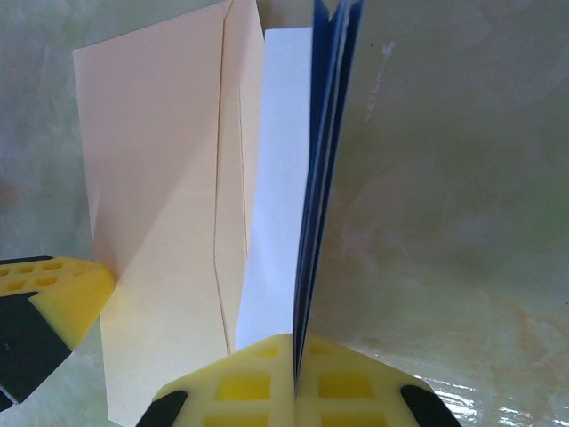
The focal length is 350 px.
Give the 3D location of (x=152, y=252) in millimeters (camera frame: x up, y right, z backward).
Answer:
(-20, -70, -181)

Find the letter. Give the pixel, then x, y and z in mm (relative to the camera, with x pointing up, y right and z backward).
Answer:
(277, 179), at (13, -3, -132)

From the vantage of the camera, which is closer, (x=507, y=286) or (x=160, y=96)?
(x=507, y=286)

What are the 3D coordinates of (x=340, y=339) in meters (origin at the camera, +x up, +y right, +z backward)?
(-0.049, 0.021, -0.135)

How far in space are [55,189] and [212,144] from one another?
0.13 metres

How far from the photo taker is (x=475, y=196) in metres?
0.11

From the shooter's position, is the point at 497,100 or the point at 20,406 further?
the point at 20,406

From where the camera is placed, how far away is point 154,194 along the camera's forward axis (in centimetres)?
17.5

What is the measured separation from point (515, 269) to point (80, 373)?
257mm

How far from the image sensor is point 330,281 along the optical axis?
0.13m

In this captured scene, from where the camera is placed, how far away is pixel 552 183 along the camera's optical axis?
0.322 ft

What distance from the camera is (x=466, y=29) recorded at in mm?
104

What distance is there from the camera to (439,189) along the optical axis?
0.11 m

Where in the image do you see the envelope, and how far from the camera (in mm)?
(161,179), 172 mm

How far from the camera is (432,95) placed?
11.0 cm

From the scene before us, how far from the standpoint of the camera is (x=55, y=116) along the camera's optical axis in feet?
0.69

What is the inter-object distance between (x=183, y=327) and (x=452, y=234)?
0.13 metres

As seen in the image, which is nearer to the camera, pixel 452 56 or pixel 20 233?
pixel 452 56
